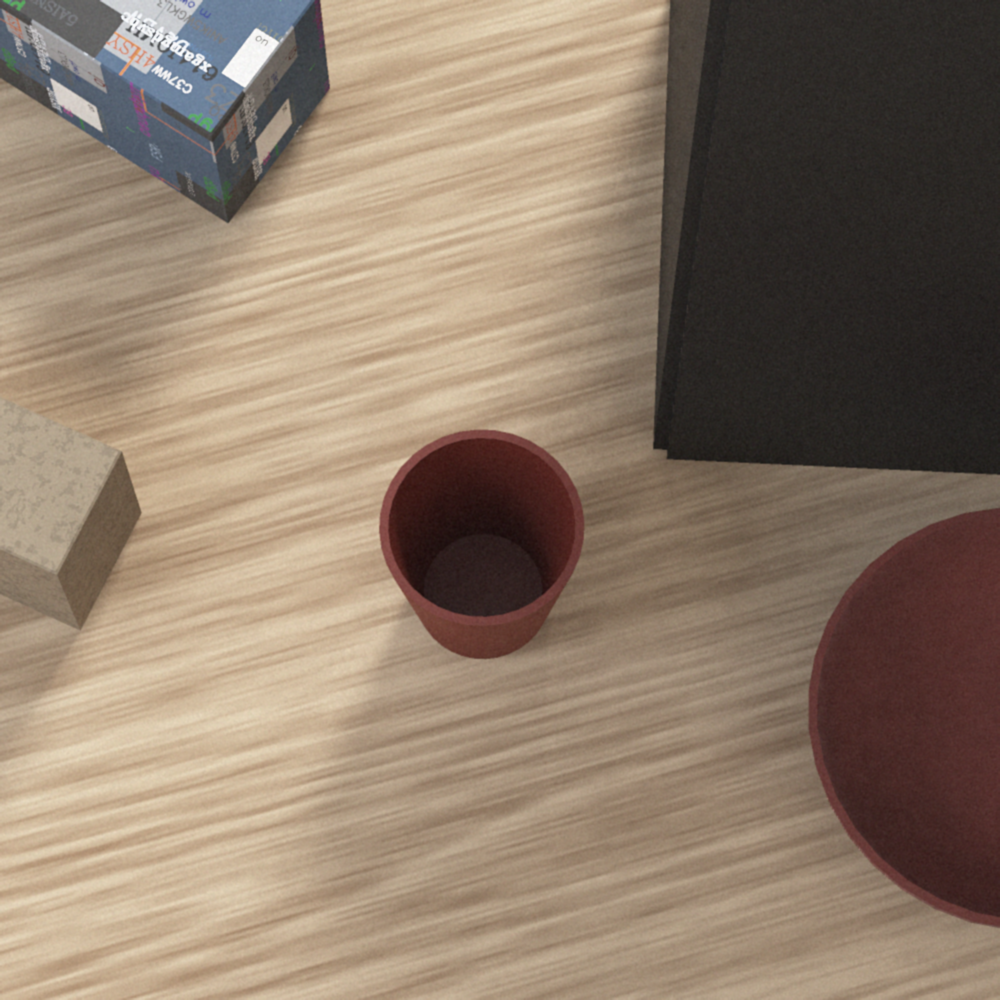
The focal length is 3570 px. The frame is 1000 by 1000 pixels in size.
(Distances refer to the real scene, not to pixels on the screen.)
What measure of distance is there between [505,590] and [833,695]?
121 mm

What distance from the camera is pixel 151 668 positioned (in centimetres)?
123.1

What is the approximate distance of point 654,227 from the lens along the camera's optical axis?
128.0 centimetres

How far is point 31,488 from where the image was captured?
3.861 ft

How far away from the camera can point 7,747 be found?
4.010ft

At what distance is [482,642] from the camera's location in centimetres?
119.1

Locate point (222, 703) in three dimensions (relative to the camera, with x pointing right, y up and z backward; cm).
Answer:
(-9.5, -7.0, -122.7)

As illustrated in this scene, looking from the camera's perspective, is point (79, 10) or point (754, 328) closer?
point (754, 328)

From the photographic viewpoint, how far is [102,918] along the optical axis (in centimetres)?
120.5

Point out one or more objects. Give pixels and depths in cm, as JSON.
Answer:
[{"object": "cup", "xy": [481, 539], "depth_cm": 124.1}]

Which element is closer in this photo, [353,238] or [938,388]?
[938,388]

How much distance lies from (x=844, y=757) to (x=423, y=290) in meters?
0.23

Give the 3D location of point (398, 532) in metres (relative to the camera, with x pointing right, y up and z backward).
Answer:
(-0.034, -0.011, -1.182)

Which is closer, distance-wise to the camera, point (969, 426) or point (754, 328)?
point (754, 328)

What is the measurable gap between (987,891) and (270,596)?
0.27 meters

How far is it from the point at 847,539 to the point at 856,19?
1.198 ft

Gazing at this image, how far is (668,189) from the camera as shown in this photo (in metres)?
1.21

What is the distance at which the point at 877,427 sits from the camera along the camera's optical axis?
3.969 feet
